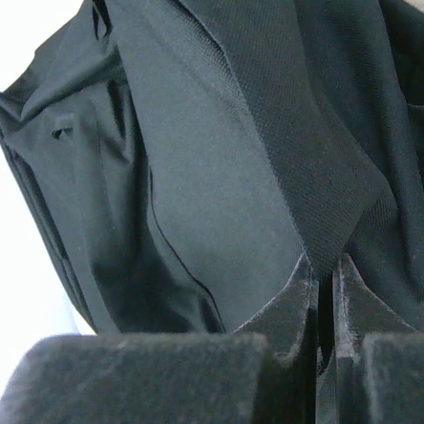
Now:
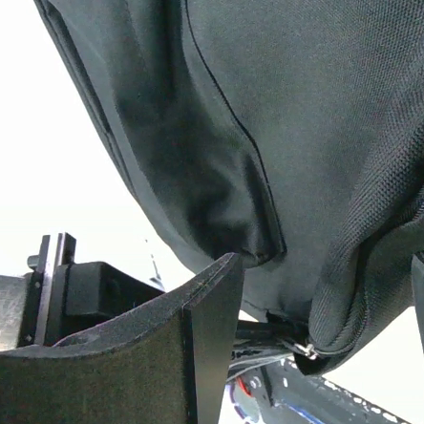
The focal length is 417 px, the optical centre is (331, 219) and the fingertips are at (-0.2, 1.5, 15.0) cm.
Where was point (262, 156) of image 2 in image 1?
[215, 300]
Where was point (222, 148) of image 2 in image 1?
[181, 293]
